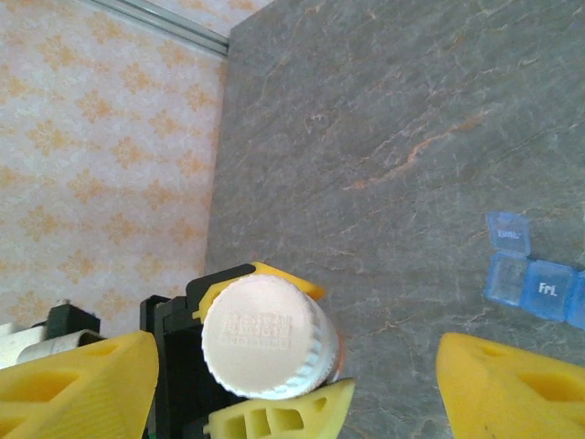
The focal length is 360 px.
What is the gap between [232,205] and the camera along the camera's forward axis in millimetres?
655

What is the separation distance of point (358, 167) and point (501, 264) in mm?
199

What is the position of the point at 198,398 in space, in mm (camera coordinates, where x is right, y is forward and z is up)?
(-50, 181, -93)

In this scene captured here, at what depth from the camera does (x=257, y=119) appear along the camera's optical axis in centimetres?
61.3

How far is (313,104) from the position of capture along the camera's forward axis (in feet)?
1.66

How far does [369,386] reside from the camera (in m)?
0.39

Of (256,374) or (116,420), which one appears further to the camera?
(256,374)

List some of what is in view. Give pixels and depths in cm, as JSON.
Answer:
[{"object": "organiser", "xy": [535, 279], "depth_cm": 26.2}, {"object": "cap", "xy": [265, 337], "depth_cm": 12.3}]

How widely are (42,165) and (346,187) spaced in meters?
0.50

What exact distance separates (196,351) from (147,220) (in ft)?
1.85

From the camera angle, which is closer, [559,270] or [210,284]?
[210,284]

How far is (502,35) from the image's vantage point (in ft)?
1.03

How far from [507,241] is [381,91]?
226mm

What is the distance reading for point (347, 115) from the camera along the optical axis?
17.80 inches

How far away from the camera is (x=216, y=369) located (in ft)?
0.40

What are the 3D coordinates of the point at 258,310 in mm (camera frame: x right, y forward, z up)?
(-14, 127, -33)

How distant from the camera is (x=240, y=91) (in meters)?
0.66

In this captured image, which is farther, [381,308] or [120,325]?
[120,325]
